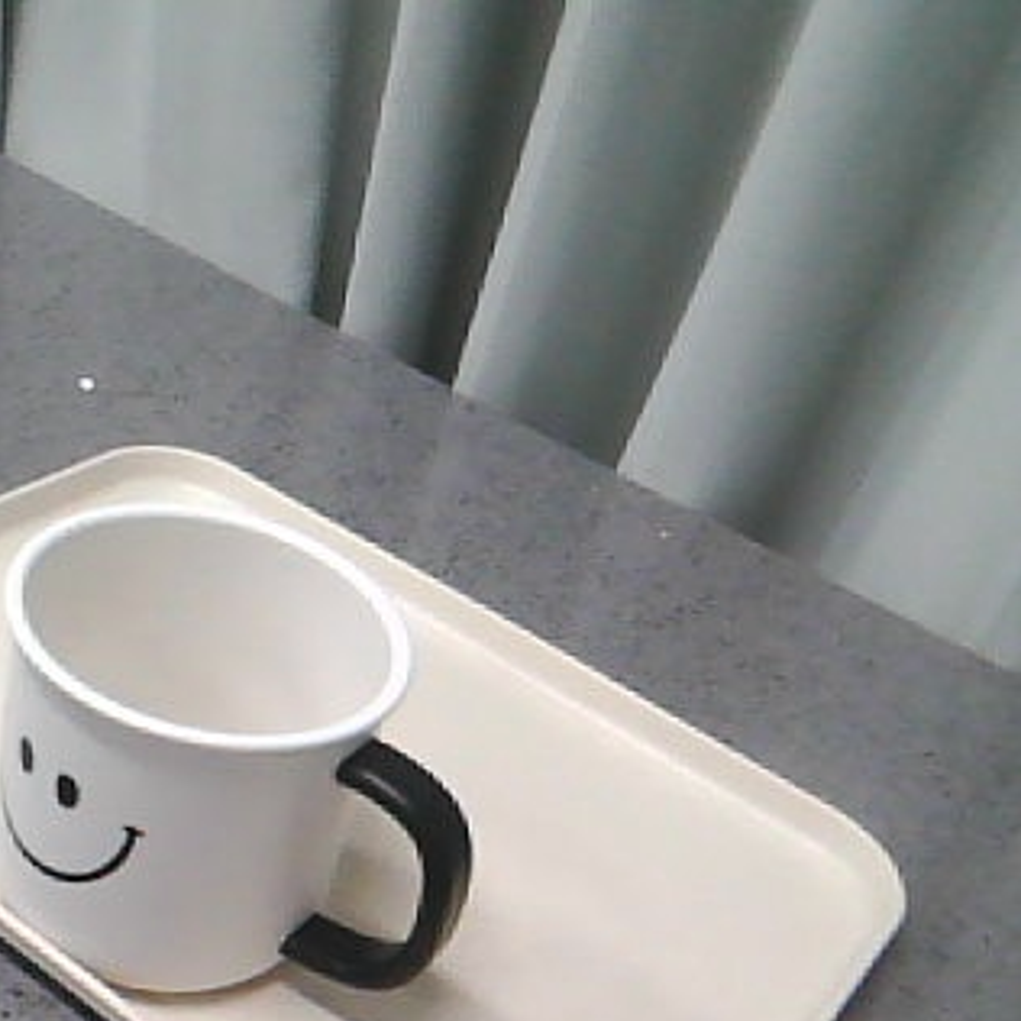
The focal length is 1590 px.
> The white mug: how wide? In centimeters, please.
8.7 cm
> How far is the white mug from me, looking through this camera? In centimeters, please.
41.5 cm
